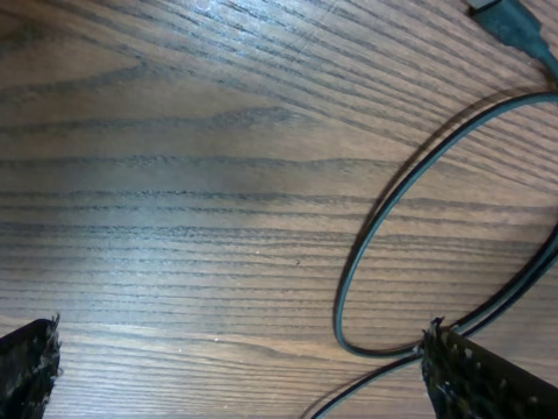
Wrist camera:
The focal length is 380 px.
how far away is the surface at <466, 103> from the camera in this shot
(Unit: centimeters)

About 16.2 cm.

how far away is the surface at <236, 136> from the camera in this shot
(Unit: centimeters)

About 14.0 cm.

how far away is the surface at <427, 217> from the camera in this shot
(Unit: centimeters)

About 19.0 cm.

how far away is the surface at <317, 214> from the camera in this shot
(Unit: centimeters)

About 17.1 cm.

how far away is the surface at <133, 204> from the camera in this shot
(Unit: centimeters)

About 14.2 cm.

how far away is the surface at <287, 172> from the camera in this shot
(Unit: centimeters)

About 15.5 cm.

